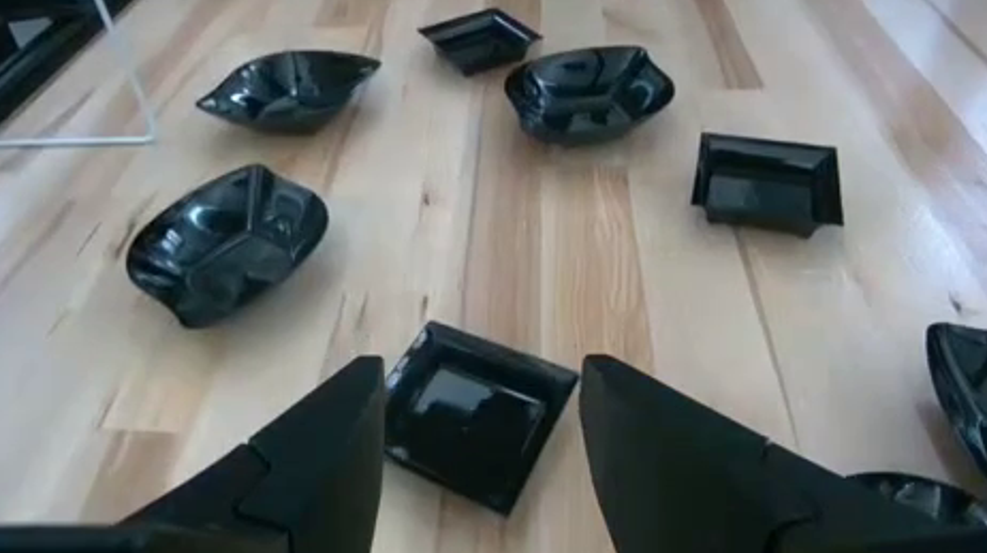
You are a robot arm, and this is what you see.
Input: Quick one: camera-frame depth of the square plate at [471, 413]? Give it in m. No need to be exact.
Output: 0.25
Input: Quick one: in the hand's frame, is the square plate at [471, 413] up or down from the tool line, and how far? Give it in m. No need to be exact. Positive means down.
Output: 0.08
